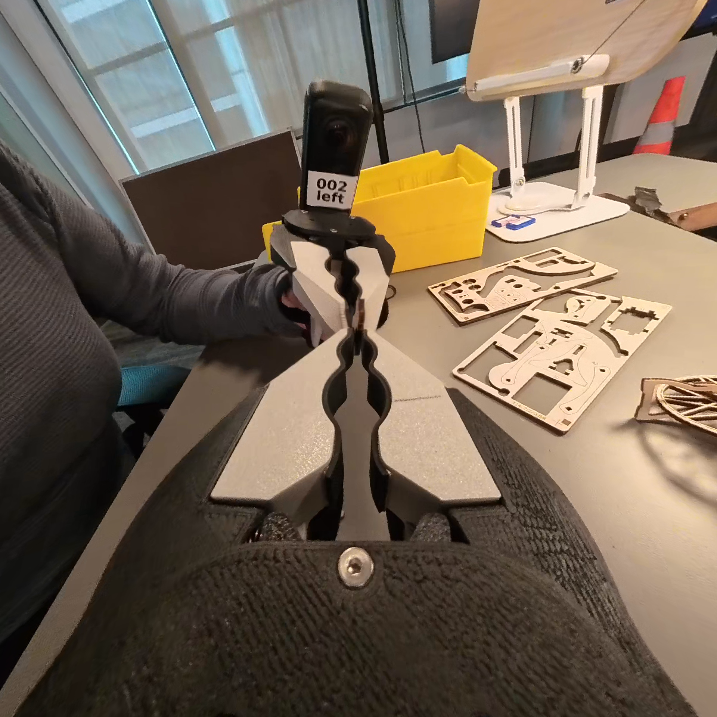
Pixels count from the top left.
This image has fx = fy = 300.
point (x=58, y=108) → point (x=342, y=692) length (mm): 3556
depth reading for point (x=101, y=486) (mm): 312
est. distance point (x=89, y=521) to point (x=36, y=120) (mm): 3126
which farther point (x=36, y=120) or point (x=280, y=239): point (x=36, y=120)
